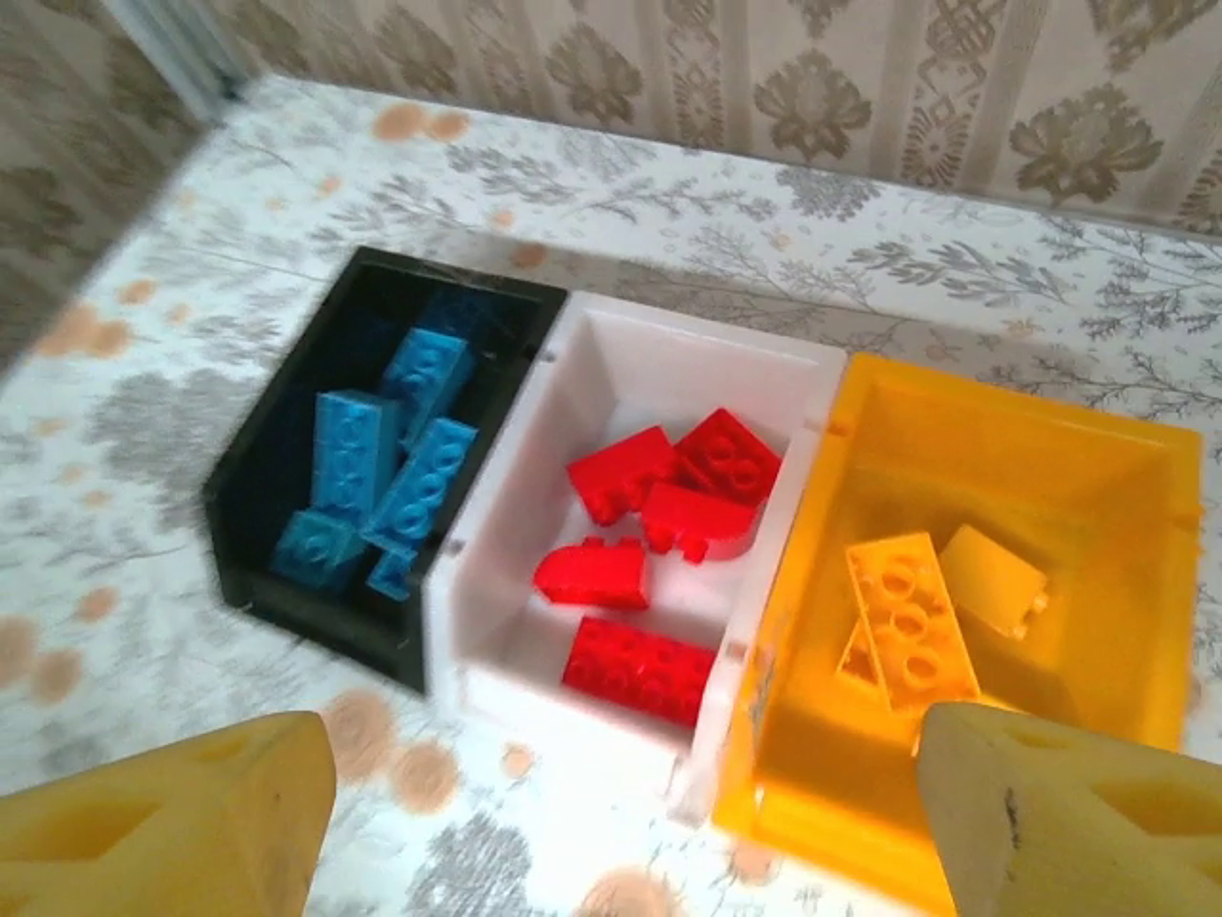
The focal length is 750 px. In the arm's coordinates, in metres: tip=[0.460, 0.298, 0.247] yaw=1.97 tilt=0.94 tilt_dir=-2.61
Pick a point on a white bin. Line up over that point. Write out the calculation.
White bin: pixel (642, 341)
Going straight down, the gripper lands at: (721, 810)
Gap right in the image ≈ -0.018 m
Gap up in the image ≈ 0.183 m
Image right, in the arm's axes = (cos(yaw), sin(yaw)) = (cos(1.97), sin(1.97)) = (-0.389, 0.921)
Image up, in the arm's axes = (-sin(yaw), cos(yaw)) = (-0.921, -0.389)
Move = gap right * image right + gap up * image up = -0.018 * (-0.389, 0.921) + 0.183 * (-0.921, -0.389) = (-0.162, -0.088) m
Goal = tip + move = (0.460, 0.298) + (-0.162, -0.088) = (0.298, 0.210) m
Length of the move = sqrt((-0.162)^2 + (-0.088)^2) = 0.184 m
Lined up already (within 0.02 m)? 0.184 >= 0.02, so no
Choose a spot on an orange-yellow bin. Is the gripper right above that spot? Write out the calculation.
Orange-yellow bin: pixel (1146, 459)
Going straight down, the gripper lands at: (721, 810)
Gap right in the image ≈ 0.160 m
Gap up in the image ≈ 0.106 m
Image right, in the arm's axes = (cos(yaw), sin(yaw)) = (cos(1.97), sin(1.97)) = (-0.389, 0.921)
Image up, in the arm's axes = (-sin(yaw), cos(yaw)) = (-0.921, -0.389)
Move = gap right * image right + gap up * image up = 0.160 * (-0.389, 0.921) + 0.106 * (-0.921, -0.389) = (-0.160, 0.106) m
Goal = tip + move = (0.460, 0.298) + (-0.160, 0.106) = (0.300, 0.404) m
Length of the move = sqrt((-0.160)^2 + 0.106^2) = 0.192 m
Lined up (within 0.02 m)? 0.192 >= 0.02, so no
